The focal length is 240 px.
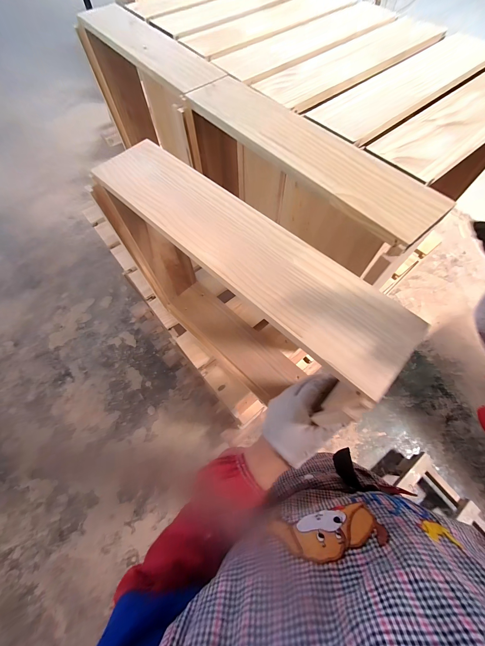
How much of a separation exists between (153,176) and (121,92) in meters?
0.603

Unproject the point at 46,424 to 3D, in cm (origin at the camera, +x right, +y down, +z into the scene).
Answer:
(-104.4, 54.2, 130.2)

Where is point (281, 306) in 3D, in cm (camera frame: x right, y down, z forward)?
(3.8, -1.6, 24.1)

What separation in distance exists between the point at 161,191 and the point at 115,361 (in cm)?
131.2

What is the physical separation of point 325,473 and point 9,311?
6.523ft

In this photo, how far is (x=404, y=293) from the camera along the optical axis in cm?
166.2

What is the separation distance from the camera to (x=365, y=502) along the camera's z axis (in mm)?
261

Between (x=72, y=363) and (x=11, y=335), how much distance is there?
450 millimetres

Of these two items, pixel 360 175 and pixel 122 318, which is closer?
pixel 360 175

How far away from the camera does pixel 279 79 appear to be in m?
0.419

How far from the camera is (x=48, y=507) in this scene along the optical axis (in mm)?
1129

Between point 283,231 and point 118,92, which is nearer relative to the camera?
point 283,231

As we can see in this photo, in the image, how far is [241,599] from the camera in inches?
7.81

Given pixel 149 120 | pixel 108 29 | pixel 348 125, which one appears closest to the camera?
pixel 348 125

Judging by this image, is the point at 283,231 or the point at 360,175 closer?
the point at 283,231

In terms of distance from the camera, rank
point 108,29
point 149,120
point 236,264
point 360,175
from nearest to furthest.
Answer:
point 236,264 < point 360,175 < point 108,29 < point 149,120

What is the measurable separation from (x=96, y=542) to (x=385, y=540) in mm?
1486

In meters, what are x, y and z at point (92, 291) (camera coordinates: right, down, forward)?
(-1.018, -0.211, 1.652)

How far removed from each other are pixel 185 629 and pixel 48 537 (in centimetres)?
143.0

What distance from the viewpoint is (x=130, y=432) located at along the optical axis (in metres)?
1.287

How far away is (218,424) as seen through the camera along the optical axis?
1374mm

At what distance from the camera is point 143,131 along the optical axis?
2.527ft

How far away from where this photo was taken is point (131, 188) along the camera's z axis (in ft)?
1.022
